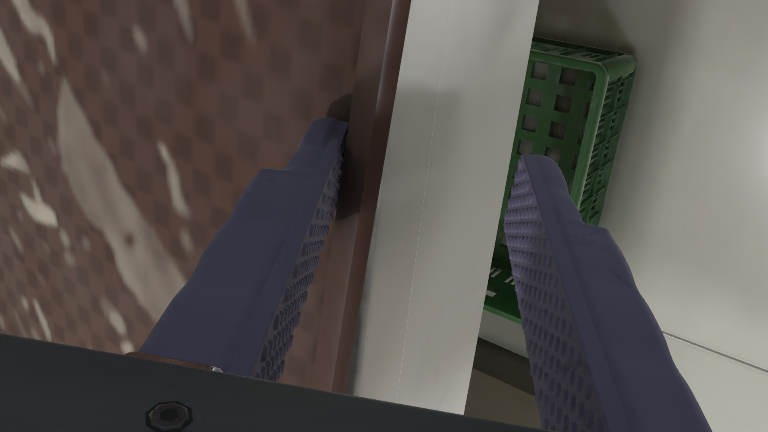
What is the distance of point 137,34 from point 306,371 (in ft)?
0.44

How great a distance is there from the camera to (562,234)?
0.506 feet

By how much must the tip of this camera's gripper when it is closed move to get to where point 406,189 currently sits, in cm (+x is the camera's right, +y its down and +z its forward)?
(-0.6, 0.4, 1.5)

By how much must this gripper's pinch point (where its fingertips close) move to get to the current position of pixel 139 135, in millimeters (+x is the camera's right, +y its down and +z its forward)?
(-106, -18, 56)

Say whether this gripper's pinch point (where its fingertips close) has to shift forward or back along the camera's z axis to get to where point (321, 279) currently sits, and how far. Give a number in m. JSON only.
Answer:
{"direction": "forward", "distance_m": 0.021}

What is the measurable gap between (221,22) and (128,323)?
0.15 metres

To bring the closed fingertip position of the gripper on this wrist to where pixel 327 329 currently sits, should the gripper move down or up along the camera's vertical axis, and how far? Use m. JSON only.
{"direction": "down", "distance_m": 0.046}

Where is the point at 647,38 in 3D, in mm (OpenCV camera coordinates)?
(380, -256, 1001)

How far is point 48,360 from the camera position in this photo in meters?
0.08

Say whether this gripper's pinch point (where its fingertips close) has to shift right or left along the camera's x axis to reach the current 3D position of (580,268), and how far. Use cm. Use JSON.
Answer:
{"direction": "right", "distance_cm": 2.6}

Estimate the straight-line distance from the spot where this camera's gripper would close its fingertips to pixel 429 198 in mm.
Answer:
32

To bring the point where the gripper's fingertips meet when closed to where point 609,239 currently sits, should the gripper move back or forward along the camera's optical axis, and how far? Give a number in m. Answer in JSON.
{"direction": "back", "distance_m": 0.052}

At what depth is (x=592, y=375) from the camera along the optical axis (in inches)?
4.30

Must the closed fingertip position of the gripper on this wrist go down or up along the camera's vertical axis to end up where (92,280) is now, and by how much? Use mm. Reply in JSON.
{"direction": "down", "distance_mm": 41}

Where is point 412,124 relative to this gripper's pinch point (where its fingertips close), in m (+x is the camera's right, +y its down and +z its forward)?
(-0.004, -0.016, 0.006)

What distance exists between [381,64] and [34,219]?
0.752ft

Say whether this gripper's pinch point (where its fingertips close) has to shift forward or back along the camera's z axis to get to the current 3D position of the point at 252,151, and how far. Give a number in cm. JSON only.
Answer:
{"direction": "forward", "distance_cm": 2.3}

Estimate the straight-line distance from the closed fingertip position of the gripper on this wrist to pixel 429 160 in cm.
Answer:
2.4

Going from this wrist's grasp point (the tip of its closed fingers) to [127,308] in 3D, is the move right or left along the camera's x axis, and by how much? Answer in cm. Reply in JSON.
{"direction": "left", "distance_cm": 12.4}

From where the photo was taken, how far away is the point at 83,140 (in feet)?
0.94
